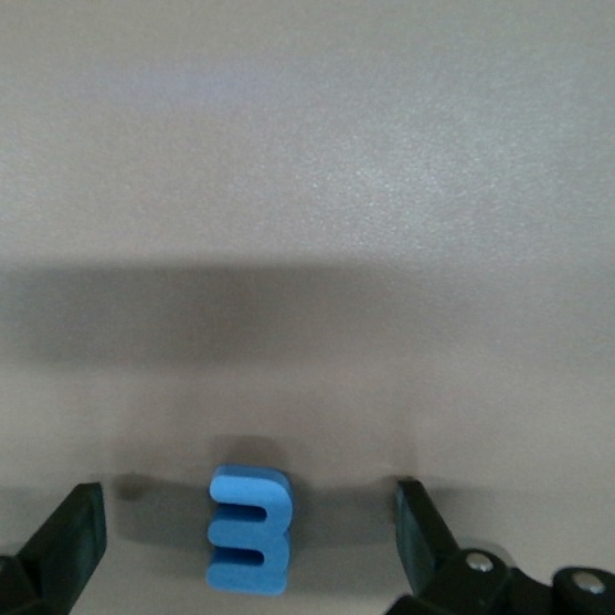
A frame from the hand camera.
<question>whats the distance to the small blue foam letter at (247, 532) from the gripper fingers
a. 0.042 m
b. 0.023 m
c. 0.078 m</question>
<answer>b</answer>
